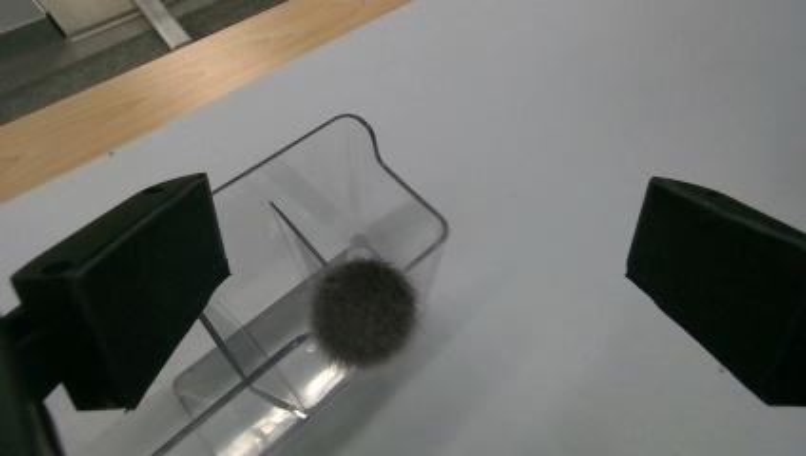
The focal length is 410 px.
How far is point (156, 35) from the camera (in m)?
1.336
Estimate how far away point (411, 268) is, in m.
0.143
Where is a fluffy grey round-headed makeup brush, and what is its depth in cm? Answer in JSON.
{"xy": [365, 312], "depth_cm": 9.2}
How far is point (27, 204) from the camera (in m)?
0.252
